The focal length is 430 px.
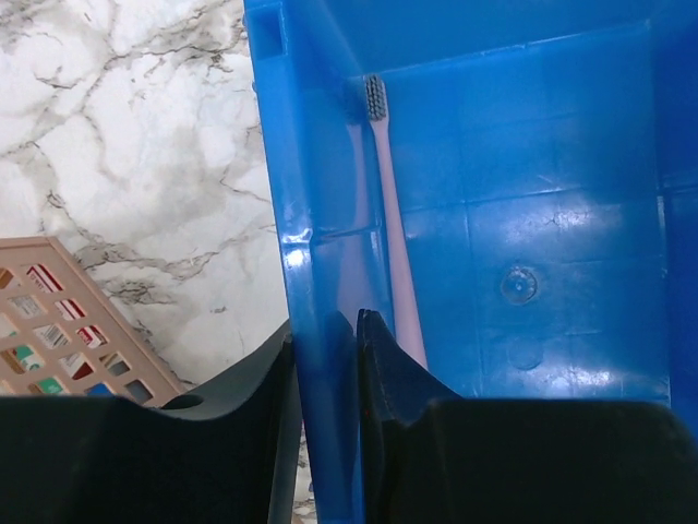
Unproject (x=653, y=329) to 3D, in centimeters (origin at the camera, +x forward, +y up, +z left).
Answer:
(20.5, -3.0, -14.5)

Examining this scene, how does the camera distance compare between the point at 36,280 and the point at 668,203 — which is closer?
the point at 668,203

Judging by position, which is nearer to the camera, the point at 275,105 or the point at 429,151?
the point at 275,105

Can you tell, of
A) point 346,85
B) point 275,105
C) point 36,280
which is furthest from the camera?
point 36,280

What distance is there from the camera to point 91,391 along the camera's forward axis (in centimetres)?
21.6

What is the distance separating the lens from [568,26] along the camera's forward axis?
0.193 metres

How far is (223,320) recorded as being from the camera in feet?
0.821

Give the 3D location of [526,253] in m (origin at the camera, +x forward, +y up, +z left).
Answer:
(0.213, 0.007, -0.086)

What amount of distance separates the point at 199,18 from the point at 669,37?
0.753ft

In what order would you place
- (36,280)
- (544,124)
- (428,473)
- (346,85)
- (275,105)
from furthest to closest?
(36,280), (544,124), (346,85), (275,105), (428,473)

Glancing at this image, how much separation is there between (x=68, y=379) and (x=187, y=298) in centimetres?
7.1

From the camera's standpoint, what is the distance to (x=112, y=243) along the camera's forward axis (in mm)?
260

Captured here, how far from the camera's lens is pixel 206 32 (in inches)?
9.18

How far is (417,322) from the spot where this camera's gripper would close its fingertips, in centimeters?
7.7

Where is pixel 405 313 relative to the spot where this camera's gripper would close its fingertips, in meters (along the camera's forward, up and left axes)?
(0.063, -0.004, -0.033)

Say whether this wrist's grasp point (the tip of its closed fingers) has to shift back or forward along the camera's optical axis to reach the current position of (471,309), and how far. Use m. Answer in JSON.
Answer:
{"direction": "forward", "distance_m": 0.069}

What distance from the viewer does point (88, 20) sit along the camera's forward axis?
0.248 m

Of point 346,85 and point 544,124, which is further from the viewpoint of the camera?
point 544,124

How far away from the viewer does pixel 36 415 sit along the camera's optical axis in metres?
0.033

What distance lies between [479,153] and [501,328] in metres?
0.088

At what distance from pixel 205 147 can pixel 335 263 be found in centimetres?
14.6

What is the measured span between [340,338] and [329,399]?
0.126 ft

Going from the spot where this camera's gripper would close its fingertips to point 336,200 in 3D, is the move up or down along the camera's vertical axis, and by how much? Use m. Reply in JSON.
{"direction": "up", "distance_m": 0.041}

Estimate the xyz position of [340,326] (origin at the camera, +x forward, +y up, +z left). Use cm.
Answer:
(13.3, -1.8, 0.4)

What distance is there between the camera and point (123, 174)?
0.832ft

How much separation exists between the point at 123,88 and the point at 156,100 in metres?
0.023

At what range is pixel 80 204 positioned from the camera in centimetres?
26.2
